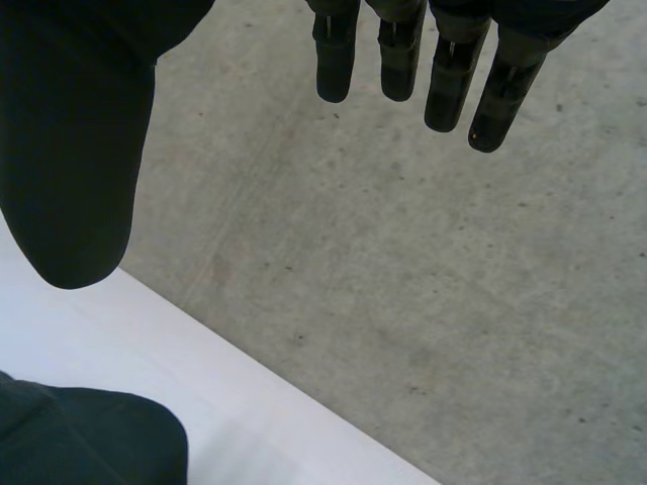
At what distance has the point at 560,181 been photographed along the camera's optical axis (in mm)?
586

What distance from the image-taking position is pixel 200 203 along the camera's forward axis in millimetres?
699

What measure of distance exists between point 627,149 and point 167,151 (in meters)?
0.725

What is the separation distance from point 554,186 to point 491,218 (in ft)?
0.327

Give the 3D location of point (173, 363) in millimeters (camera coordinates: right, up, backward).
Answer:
(-208, -176, -562)

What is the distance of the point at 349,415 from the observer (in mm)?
661

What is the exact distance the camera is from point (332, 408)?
0.665 m

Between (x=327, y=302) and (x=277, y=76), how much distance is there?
1.272ft

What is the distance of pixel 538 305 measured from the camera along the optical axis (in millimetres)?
599

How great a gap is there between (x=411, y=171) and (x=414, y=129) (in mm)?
65

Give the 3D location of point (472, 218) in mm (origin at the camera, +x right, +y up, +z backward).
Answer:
(236, 32, -615)

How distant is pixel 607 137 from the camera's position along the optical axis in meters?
0.569

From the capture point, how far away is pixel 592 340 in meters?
0.584

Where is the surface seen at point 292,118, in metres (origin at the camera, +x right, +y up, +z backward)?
(-0.045, 0.201, -0.664)

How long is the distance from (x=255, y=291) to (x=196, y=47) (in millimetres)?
436

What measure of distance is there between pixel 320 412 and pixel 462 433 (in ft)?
0.746

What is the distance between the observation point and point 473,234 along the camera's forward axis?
0.615 m

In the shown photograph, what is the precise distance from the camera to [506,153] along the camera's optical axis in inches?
23.65
